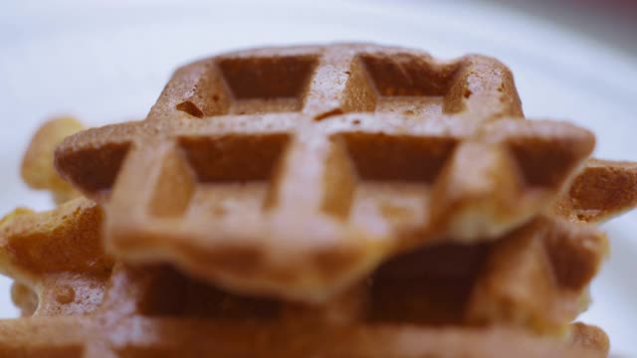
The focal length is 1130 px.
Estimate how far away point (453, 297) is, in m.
0.204
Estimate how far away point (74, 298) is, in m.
0.233
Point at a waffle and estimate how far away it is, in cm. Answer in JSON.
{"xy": [318, 164], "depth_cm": 19.6}
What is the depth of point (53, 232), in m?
0.238
